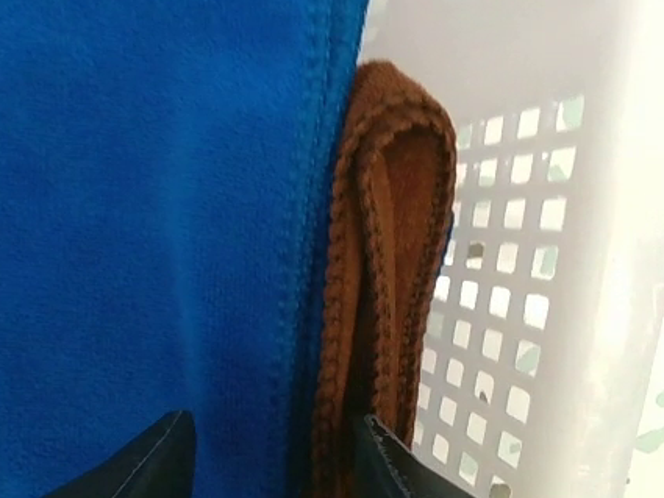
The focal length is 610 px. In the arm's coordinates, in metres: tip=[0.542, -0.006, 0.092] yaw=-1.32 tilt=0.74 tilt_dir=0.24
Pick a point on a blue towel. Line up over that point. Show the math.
Blue towel: at (64, 147)
Going straight down, the gripper lands at: (271, 425)
Offset right in the image ≈ -0.050 m
Offset up in the image ≈ 0.067 m
Image right, in the arm's axes = (cos(yaw), sin(yaw)) = (cos(-1.32), sin(-1.32)) = (0.248, -0.969)
Image up, in the arm's axes = (-sin(yaw), cos(yaw)) = (0.969, 0.248)
Move = offset right · image right + offset up · image up = -0.050 · (0.248, -0.969) + 0.067 · (0.969, 0.248) = (0.053, 0.065) m
Goal = tip + move = (0.542, -0.006) + (0.053, 0.065) = (0.595, 0.059) m
Distance to move = √(0.053² + 0.065²) = 0.084 m
Lined up to begin with (within 0.02 m)? 0.084 ≥ 0.02, so no
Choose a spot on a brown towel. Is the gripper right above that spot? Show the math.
Brown towel: at (394, 178)
Going straight down, the gripper lands at: (271, 425)
Offset right in the image ≈ 0.028 m
Offset up in the image ≈ 0.059 m
Image right, in the arm's axes = (cos(yaw), sin(yaw)) = (cos(-1.32), sin(-1.32)) = (0.248, -0.969)
Image up, in the arm's axes = (-sin(yaw), cos(yaw)) = (0.969, 0.248)
Move = offset right · image right + offset up · image up = 0.028 · (0.248, -0.969) + 0.059 · (0.969, 0.248) = (0.064, -0.013) m
Goal = tip + move = (0.542, -0.006) + (0.064, -0.013) = (0.606, -0.019) m
Distance to move = √(0.064² + (-0.013)²) = 0.065 m
Lined up (within 0.02 m)? 0.065 ≥ 0.02, so no
